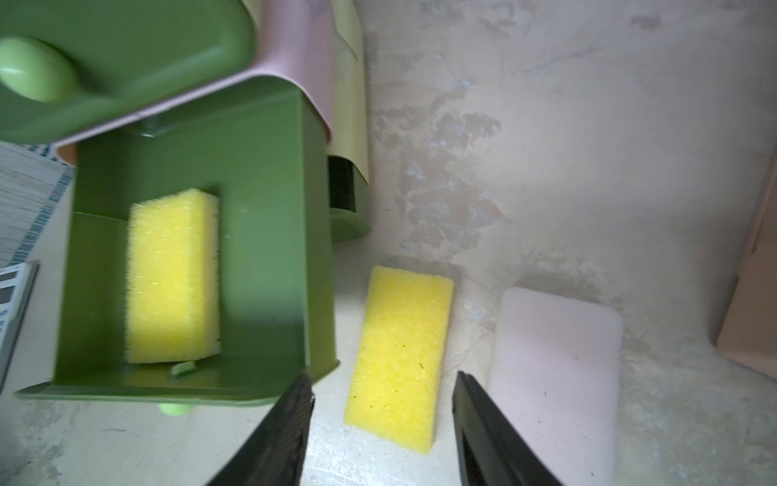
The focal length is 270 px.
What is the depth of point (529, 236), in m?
0.226
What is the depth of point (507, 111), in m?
0.261
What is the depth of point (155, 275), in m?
0.205
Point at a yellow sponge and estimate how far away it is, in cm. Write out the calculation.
Pixel: (395, 383)
Endpoints: (358, 352), (440, 366)
Size in pixels = √((440 - 358)² + (366 - 352)²) = 83 px
True size ≈ 6.5 cm
Distance from the camera = focal length · true size / size in pixels = 270 · 6.5 / 83 = 21.1 cm
